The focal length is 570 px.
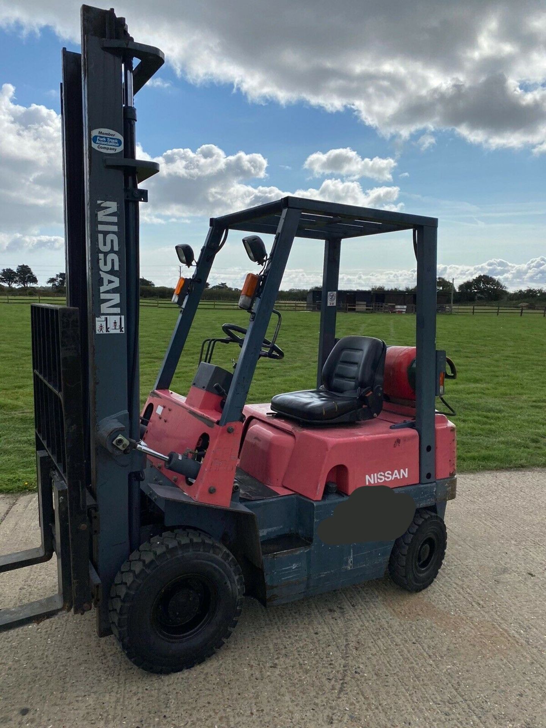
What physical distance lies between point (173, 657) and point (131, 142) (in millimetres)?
2919

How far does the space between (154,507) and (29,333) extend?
66.3ft

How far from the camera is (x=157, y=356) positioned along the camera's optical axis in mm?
16938

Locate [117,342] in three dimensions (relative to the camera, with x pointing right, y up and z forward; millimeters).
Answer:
(-876, 119, 3227)

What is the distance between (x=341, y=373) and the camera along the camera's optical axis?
4680 millimetres

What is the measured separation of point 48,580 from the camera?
4246 mm

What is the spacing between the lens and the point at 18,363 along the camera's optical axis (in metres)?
15.4

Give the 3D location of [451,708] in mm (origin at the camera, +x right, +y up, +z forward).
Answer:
(967, -1869, 3098)

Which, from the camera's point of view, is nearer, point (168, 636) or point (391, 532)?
point (168, 636)

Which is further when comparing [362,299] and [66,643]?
[362,299]

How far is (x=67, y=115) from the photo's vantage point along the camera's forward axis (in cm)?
336

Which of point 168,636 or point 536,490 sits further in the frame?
point 536,490

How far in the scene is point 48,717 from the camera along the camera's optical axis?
2.94m

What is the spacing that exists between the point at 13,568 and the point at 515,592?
3587mm

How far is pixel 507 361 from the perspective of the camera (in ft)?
63.5

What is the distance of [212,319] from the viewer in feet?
98.5

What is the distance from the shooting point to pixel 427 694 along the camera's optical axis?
3.20 meters

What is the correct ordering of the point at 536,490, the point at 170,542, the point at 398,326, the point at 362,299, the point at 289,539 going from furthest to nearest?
the point at 362,299, the point at 398,326, the point at 536,490, the point at 289,539, the point at 170,542

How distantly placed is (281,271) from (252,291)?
0.24 meters

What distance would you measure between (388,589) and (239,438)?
6.19 ft

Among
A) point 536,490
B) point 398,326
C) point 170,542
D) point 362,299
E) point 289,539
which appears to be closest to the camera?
point 170,542

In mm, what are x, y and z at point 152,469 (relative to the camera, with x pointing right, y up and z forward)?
(-752, -660, 3559)

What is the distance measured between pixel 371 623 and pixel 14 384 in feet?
34.9
